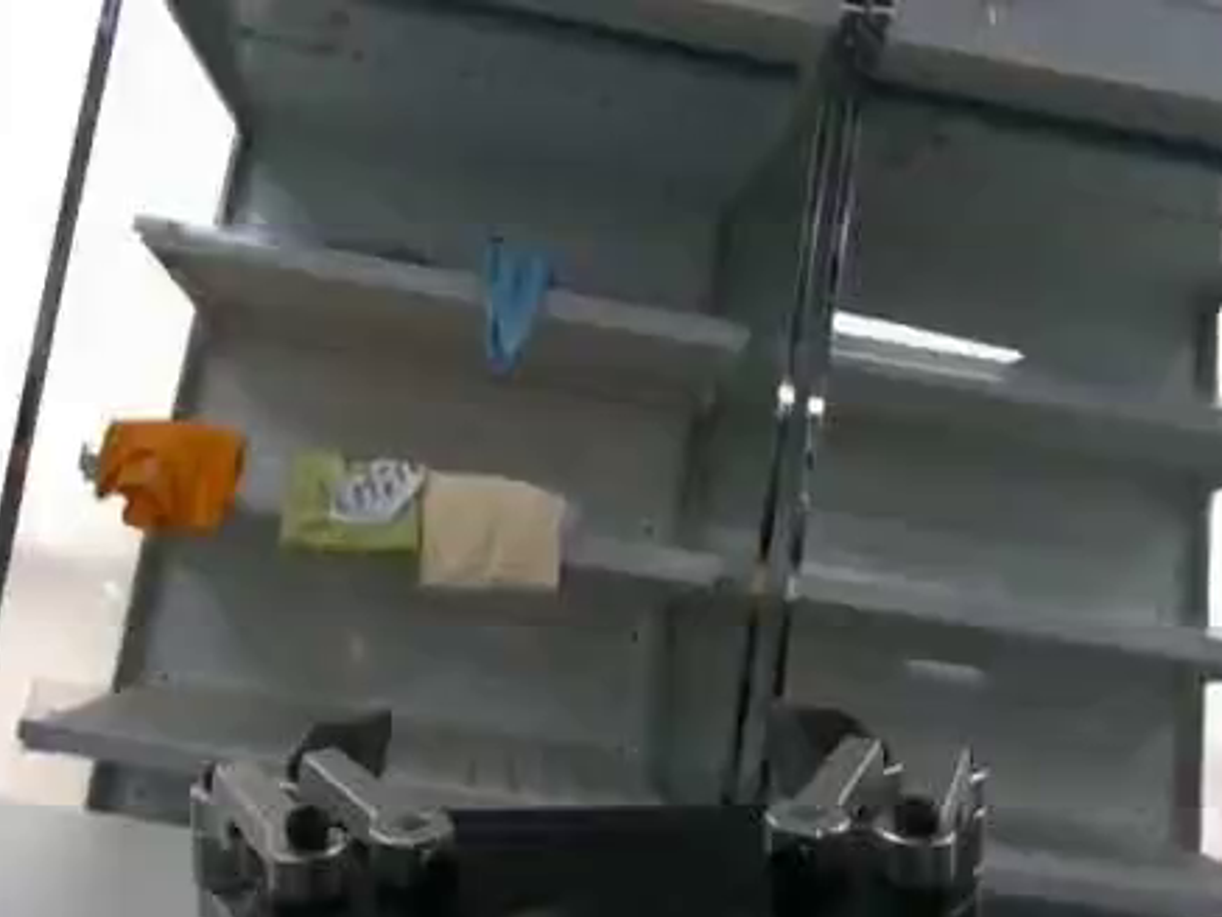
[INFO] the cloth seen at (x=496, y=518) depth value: 126.3 cm.
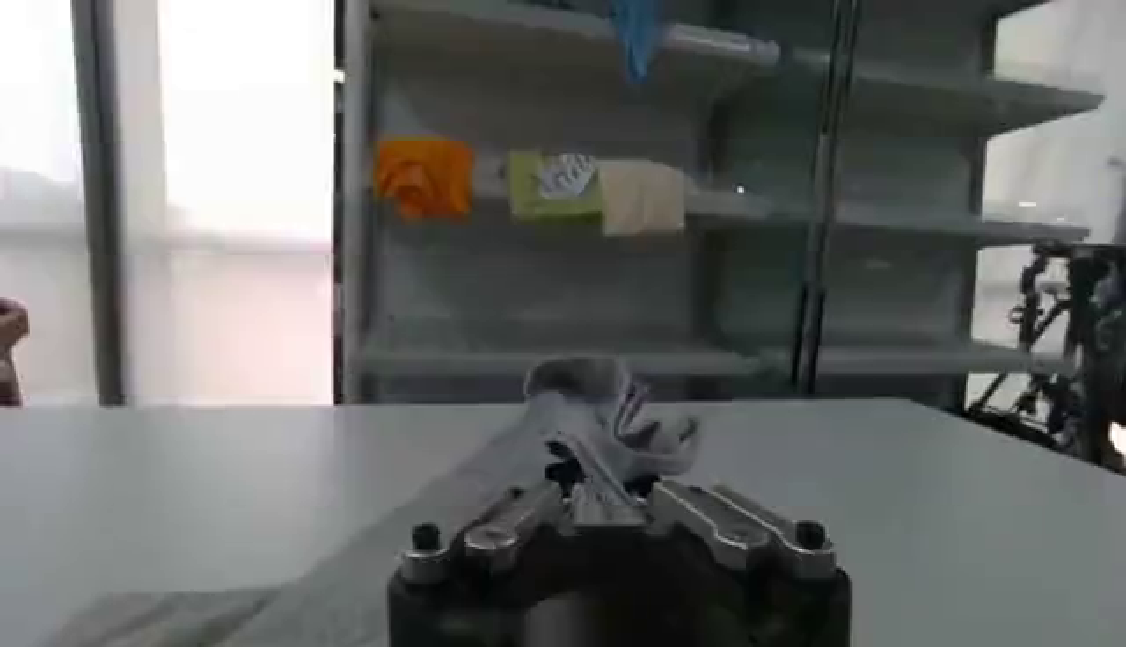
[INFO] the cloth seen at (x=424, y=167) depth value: 109.8 cm.
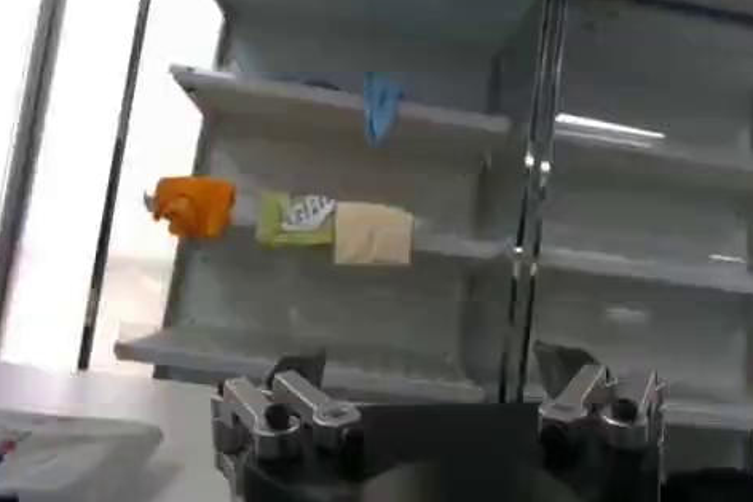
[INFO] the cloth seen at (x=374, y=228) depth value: 131.8 cm.
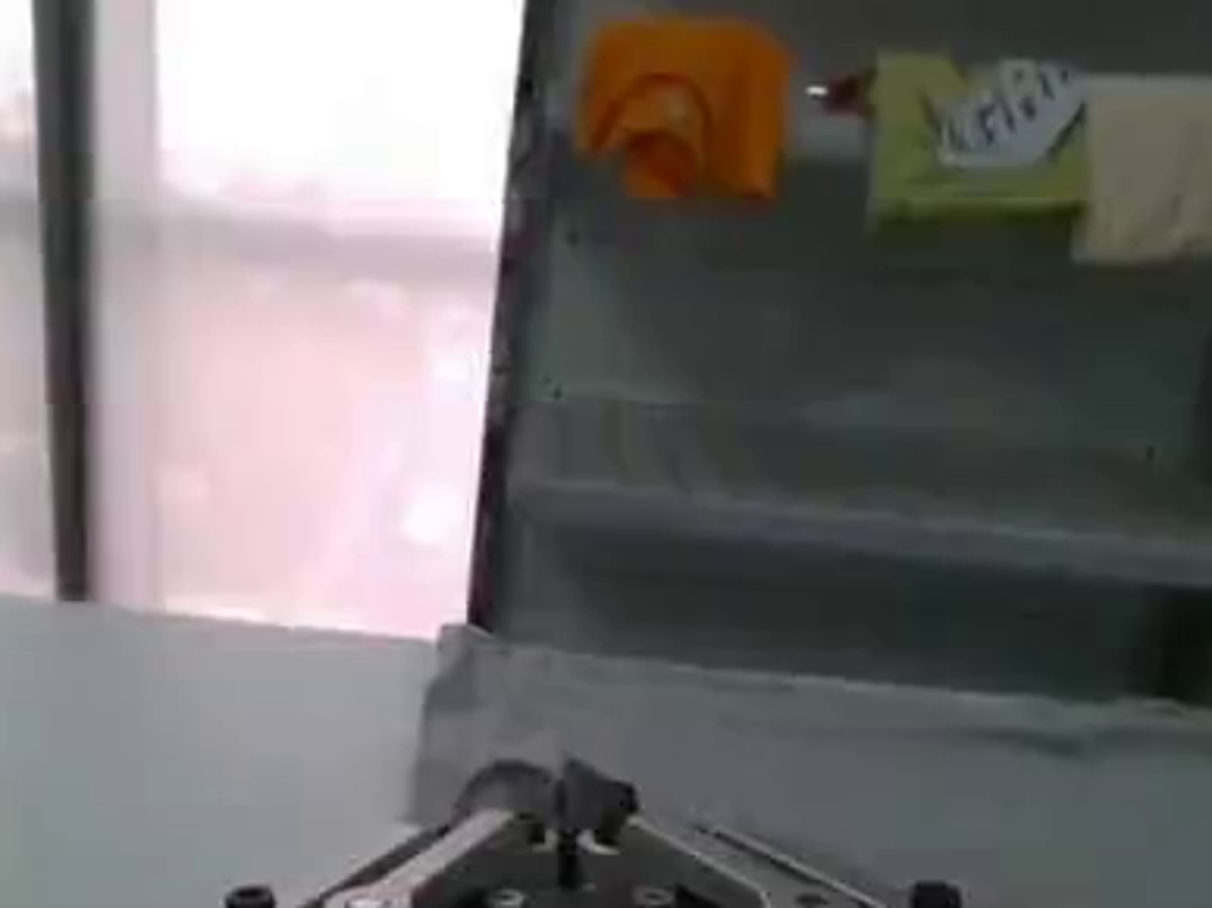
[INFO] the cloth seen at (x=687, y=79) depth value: 89.0 cm.
